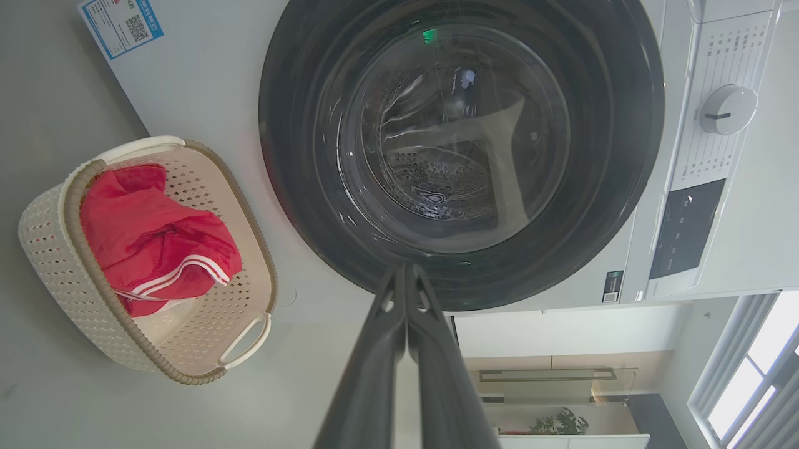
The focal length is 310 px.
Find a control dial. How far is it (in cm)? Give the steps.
Pixel: (727, 110)
Endpoints: (724, 135), (733, 85)
Size in the image = sqrt((733 - 724)**2 + (135 - 85)**2) = 51 px
Actual size ~ 4.4 cm
Distance from the camera = focal length * actual size / size in the image = 310 * 4.4 / 51 = 26.7 cm
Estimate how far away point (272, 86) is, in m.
0.279
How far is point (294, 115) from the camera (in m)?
0.296
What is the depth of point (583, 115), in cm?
28.4
